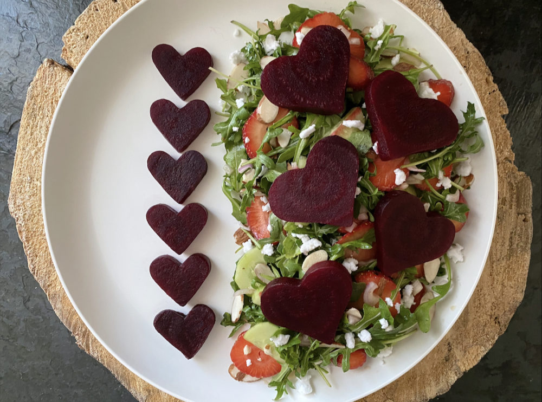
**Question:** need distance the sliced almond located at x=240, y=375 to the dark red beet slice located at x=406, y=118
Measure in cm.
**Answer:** 18.3cm.

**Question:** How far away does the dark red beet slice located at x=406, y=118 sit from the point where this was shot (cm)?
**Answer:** 27.6cm.

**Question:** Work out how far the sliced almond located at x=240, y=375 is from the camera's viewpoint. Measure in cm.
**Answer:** 31.8cm.

